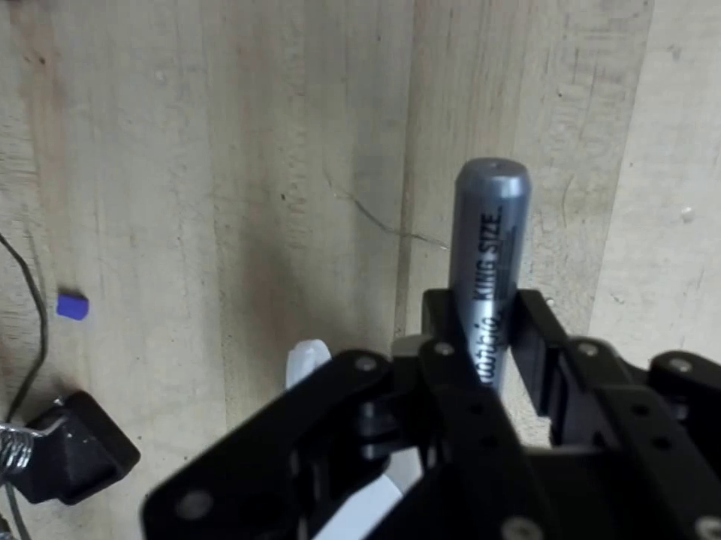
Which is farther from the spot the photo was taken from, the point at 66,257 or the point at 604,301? The point at 66,257
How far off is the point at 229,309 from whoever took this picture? 29.1 centimeters
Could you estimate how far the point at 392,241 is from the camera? 26.2 centimeters
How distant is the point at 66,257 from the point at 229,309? 9.1 centimeters
